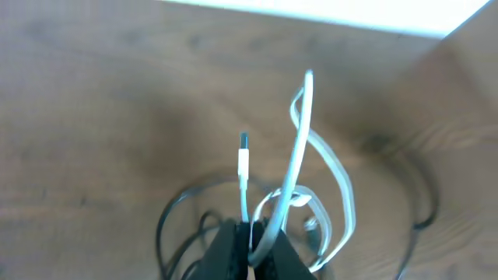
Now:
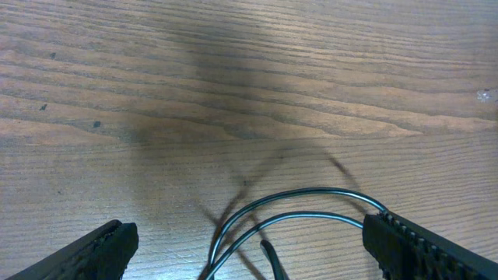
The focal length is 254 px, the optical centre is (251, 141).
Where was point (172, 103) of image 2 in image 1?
[137, 177]
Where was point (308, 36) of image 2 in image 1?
[229, 116]
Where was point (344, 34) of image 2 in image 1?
[254, 110]
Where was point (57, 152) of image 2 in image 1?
[55, 225]
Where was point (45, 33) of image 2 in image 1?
[42, 143]
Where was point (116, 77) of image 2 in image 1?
[95, 165]
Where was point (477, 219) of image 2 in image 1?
[370, 222]
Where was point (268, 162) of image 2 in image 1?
[211, 207]
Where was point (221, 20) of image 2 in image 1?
[166, 115]
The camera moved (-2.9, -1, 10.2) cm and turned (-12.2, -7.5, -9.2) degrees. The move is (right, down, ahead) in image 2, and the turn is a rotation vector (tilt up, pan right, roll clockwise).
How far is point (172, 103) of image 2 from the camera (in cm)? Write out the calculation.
Same point in image 1: (137, 177)
Lens distortion: small
With the camera's turn undone = (137, 177) rotated by (12.2, 7.5, 9.2) degrees = (175, 107)
Parallax in y = 107 − 103 = 4 px, too small to triangulate
Estimated depth ≈ 20.1 cm
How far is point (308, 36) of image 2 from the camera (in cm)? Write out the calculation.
Same point in image 1: (229, 116)
Lens distortion: small
With the camera's turn undone = (229, 116) rotated by (12.2, 7.5, 9.2) degrees = (271, 59)
Parallax in x = 271 − 308 = -37 px
Pixels from centre = 271 − 251 = 20 px
Depth = (focal length × move right − pixels from centre × move ahead) ÷ parallax = (254 × (-2.9) − 20 × 10.2) ÷ (-37) = (-736.6 − 204) ÷ (-37) = -940.6 ÷ (-37) = 25.4 cm
